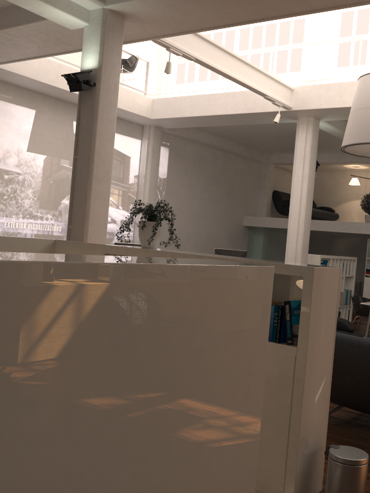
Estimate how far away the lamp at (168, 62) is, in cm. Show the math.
Edges: (169, 50), (167, 74)
Real span ≈ 37.6 cm
Span in the image = √((169 - 167)² + (74 - 50)²) = 24 px
Focal length ≈ 570 px
Depth = focal length · real span / span in the image = 570 · 37.6 / 24 = 893.0 cm
